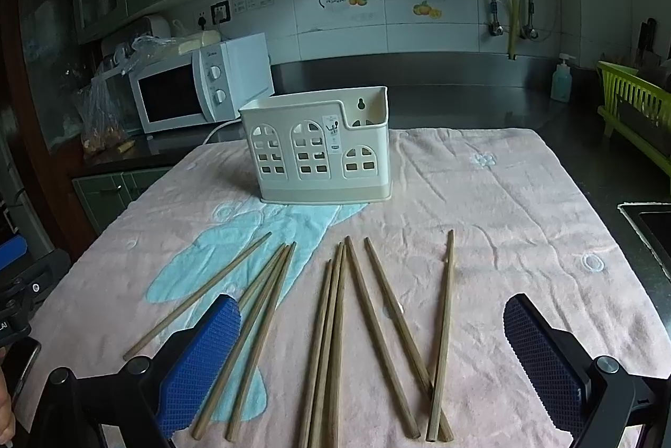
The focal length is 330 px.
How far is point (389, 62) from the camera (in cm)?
109.5
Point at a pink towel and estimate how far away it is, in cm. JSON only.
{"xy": [518, 227], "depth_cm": 36.6}
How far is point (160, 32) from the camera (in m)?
0.969
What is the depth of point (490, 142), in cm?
58.8
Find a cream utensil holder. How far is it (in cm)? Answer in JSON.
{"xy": [319, 153], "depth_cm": 41.3}
